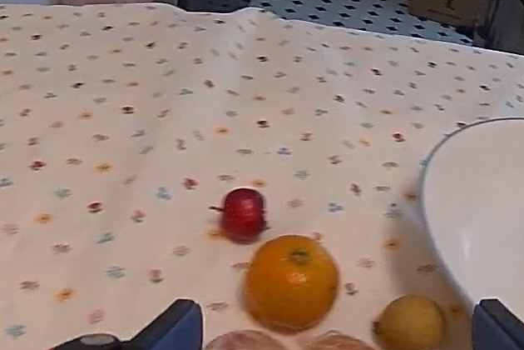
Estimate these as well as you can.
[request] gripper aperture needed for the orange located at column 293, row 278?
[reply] Around 0.037 m.
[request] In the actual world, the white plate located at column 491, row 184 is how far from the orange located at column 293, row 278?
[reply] Around 0.143 m.
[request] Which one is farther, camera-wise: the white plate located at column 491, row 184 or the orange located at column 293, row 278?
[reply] The white plate.
